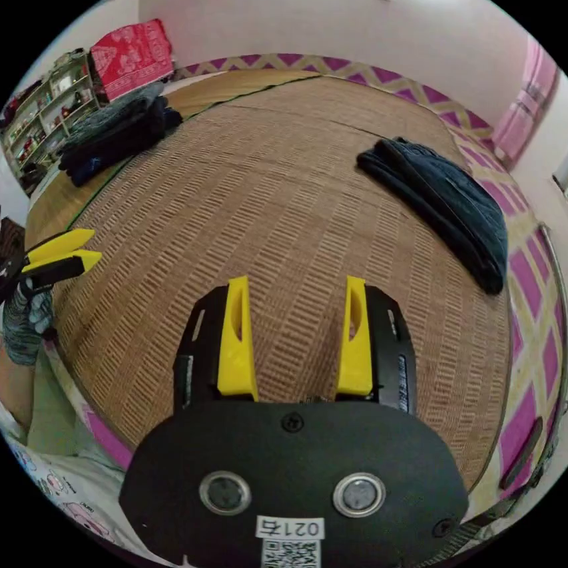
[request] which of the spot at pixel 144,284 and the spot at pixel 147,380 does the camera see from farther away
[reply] My answer is the spot at pixel 144,284.
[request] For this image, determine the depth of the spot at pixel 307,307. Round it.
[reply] The depth is 8in.
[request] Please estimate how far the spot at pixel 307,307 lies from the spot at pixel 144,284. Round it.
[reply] The distance is about 9in.
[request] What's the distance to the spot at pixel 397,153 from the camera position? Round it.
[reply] Roughly 11in from the viewpoint.
